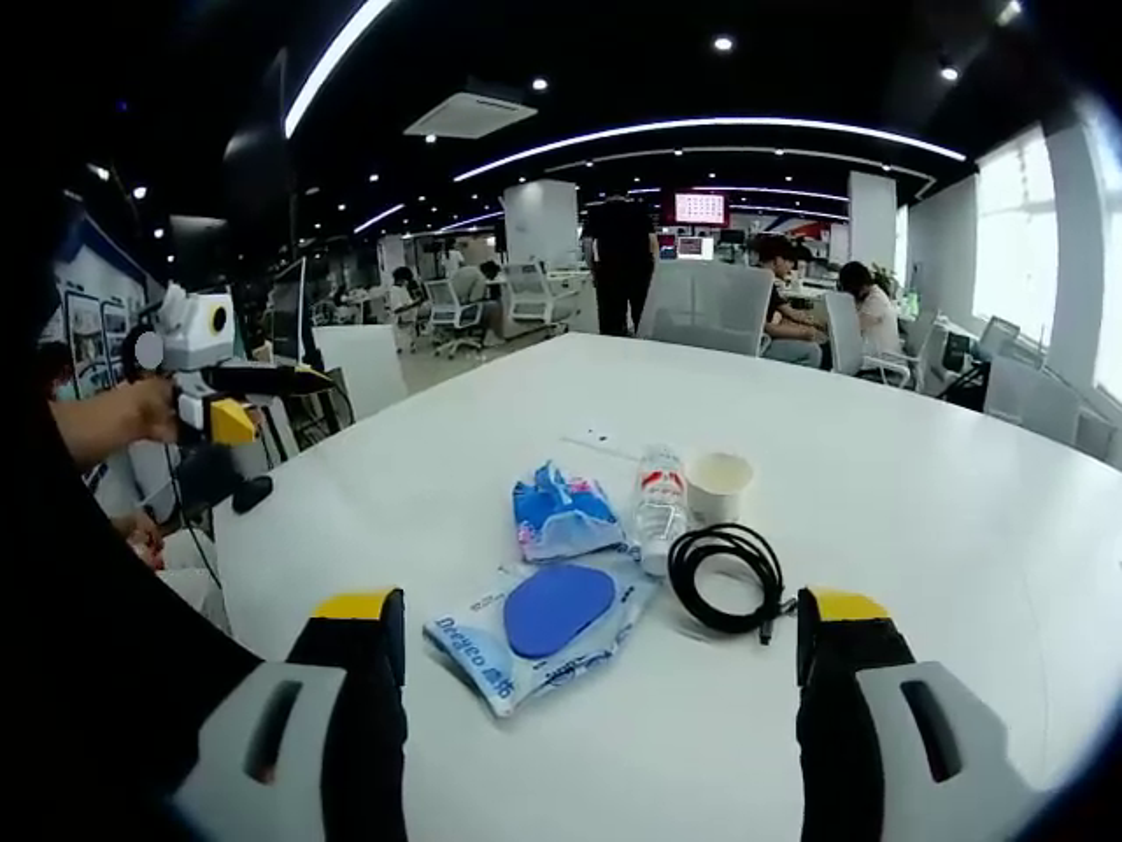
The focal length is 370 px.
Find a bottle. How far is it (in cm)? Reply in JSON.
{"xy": [660, 539], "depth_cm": 34.9}
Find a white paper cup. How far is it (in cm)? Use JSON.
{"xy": [710, 486], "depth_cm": 39.0}
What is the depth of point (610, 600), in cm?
30.4
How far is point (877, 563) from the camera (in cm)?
29.8
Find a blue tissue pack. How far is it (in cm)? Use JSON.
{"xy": [567, 518], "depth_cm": 36.1}
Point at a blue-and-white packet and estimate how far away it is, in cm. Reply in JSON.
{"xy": [468, 632], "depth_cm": 27.5}
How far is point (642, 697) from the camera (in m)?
0.228
